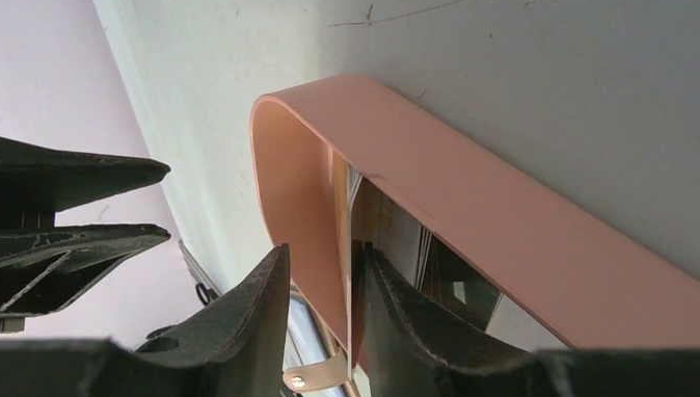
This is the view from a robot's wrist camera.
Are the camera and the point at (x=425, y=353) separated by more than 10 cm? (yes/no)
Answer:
no
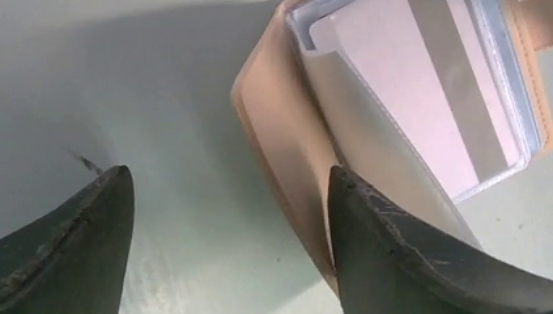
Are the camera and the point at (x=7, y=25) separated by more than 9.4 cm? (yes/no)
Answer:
yes
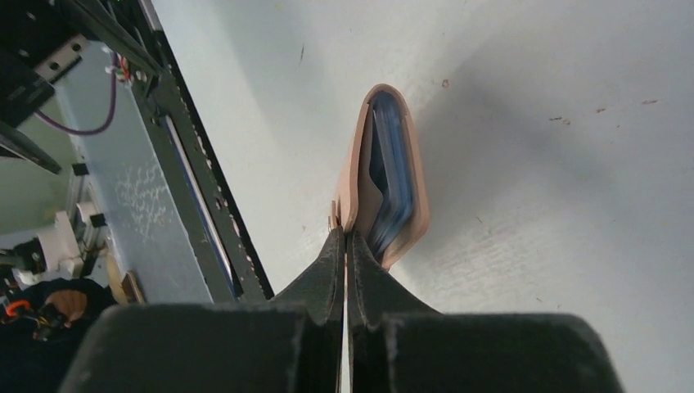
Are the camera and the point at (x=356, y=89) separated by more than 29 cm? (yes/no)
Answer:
no
